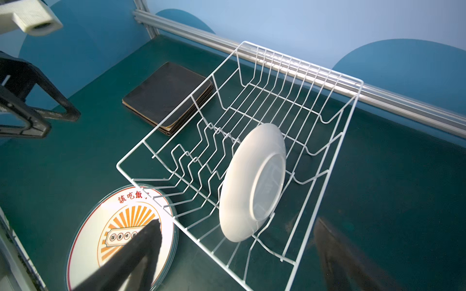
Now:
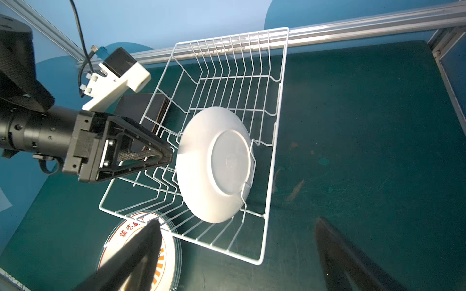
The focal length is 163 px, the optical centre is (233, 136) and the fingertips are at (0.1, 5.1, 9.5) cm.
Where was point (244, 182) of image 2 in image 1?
[270, 212]
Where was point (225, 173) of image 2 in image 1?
[259, 195]
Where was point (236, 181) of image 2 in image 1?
[263, 207]
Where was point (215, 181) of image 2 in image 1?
[253, 201]
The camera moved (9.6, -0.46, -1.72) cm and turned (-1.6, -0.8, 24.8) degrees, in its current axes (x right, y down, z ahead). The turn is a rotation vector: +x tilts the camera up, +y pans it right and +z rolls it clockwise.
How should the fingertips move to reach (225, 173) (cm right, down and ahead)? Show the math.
Match in image 1: (259, 195)
Lens distortion: small
Corrected for the turn = (259, 195) rotated by (1.6, 0.8, -24.8) degrees = (282, 174)
Shift in x = 282 - 225 = 57 px
Pixels from centre = 282 - 233 = 49 px
Depth = (focal length * move right - pixels from centre * move ahead) / shift = (163 * 9.6 - 49 * (-1.72)) / 57 = (1564.8 - (-84.28)) / 57 = 1649.08 / 57 = 28.9 cm
Right of the camera ~ -1.4 cm
Down from the camera ~ 6.1 cm
From the fingertips = (right, down, depth) - fingertips = (-1.4, 6.1, 28.9) - (0.1, 5.1, 9.5) = (-1.5, 1.0, 19.4) cm
If I closed now, would that point be between the fingertips? no
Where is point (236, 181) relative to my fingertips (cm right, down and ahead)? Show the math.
Match in image 1: (263, 207)
Lens distortion: small
Corrected for the turn = (263, 207) rotated by (1.6, 0.8, -24.8) degrees = (291, 183)
Shift in x = 291 - 236 = 55 px
Pixels from centre = 291 - 233 = 58 px
Depth = (focal length * move right - pixels from centre * move ahead) / shift = (163 * 9.6 - 58 * (-1.72)) / 55 = (1564.8 - (-99.76)) / 55 = 1664.56 / 55 = 30.3 cm
Right of the camera ~ 0.7 cm
Down from the camera ~ 7.8 cm
From the fingertips = (right, down, depth) - fingertips = (0.7, 7.8, 30.3) - (0.1, 5.1, 9.5) = (0.6, 2.7, 20.8) cm
If I closed now, would that point be between the fingertips? no
